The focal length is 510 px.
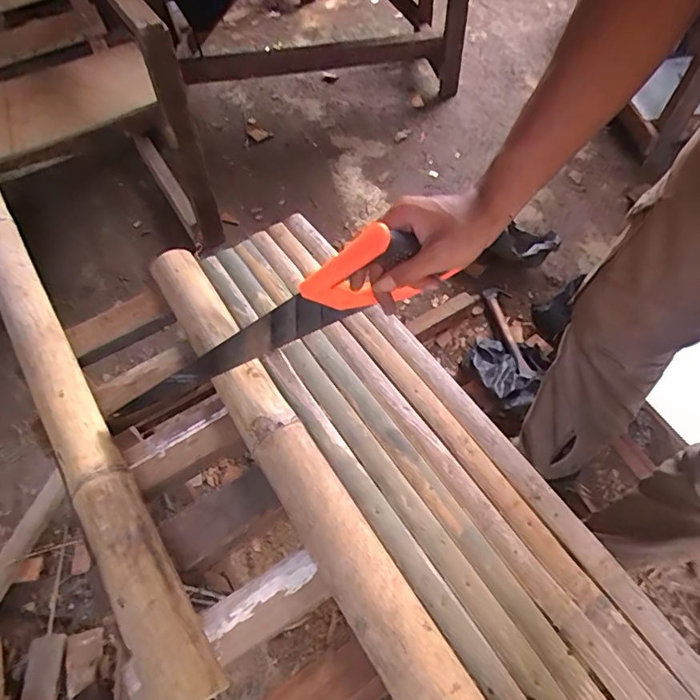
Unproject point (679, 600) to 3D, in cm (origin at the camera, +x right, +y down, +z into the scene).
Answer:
(57.5, 43.7, 88.5)

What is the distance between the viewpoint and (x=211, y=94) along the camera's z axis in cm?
166.7

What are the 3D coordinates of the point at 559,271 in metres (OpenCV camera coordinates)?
(0.523, -0.195, 1.267)

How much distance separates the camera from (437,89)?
68.26 inches

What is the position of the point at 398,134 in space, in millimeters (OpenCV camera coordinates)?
(155, -686, 1617)

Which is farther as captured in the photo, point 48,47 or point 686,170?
point 48,47

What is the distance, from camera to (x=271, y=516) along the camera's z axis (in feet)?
1.89

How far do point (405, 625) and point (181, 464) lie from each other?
0.31m

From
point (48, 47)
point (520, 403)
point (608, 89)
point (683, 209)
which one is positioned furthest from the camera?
point (48, 47)

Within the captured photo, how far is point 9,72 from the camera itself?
1089 mm

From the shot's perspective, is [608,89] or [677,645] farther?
[677,645]

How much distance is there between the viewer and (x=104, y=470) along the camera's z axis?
0.56 meters

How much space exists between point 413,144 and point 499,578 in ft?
4.46

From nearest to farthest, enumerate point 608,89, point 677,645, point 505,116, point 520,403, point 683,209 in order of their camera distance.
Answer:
point 608,89, point 677,645, point 683,209, point 520,403, point 505,116

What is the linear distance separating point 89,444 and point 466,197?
0.48m

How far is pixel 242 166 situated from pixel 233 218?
227mm

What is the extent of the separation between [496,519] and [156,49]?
104.6 cm

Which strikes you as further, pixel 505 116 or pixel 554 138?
pixel 505 116

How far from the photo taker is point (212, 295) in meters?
0.71

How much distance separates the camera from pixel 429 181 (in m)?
1.49

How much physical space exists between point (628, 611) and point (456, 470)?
20.8 centimetres

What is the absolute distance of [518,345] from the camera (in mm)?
1182

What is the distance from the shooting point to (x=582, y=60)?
0.41 metres
